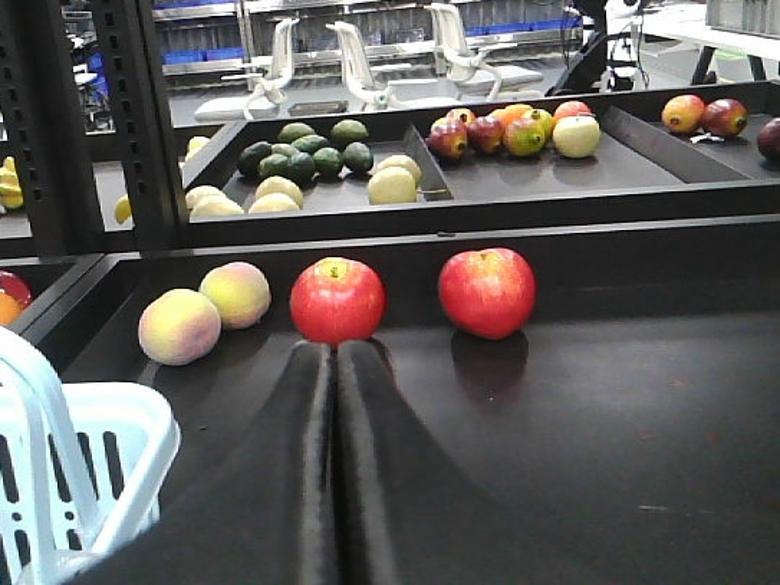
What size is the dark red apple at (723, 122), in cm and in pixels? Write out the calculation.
Physical size: about 7.4 cm
Endpoints: (719, 136), (731, 98)
Apparent size = sqrt((731 - 719)^2 + (136 - 98)^2) = 40 px
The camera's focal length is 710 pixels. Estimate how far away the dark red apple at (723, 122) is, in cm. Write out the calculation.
Distance = focal length * physical size / apparent size = 710 * 7.4 / 40 = 131.3 cm
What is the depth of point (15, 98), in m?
0.84
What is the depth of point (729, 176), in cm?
102.7
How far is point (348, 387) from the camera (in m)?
0.10
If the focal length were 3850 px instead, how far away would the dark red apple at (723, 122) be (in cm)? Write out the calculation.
Distance = focal length * physical size / apparent size = 3850 * 7.4 / 40 = 712.2 cm
